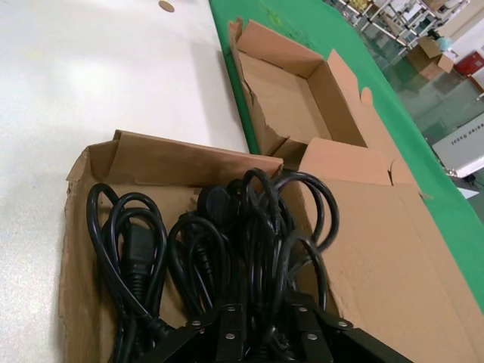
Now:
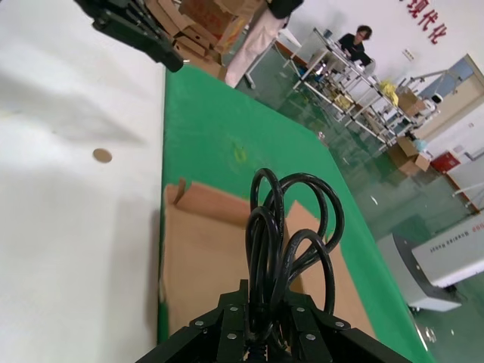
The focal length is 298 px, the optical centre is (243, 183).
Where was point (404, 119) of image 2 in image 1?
[427, 16]
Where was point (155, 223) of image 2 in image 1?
[221, 60]
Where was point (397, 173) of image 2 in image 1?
[418, 78]
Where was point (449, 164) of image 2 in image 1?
[475, 65]
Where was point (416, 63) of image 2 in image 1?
out of view
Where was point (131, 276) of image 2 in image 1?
[214, 91]
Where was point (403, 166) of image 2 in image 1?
[424, 70]
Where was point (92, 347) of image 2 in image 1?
[202, 126]
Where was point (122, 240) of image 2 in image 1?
[201, 67]
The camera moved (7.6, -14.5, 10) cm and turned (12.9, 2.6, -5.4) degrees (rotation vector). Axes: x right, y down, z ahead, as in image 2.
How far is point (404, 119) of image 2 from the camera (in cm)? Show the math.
Match in image 1: (427, 16)
Lens distortion: small
Without the rotation = (427, 16) rotated by (-12.9, -2.6, 5.4) degrees = (405, 113)
Parallax in y = 113 - 119 = -6 px, too small to triangulate
Depth ≈ 499.3 cm
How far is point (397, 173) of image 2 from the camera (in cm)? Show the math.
Match in image 1: (418, 78)
Lens distortion: small
Without the rotation = (418, 78) rotated by (-12.9, -2.6, 5.4) degrees = (398, 165)
Parallax in y = 165 - 173 = -8 px, too small to triangulate
Depth ≈ 466.7 cm
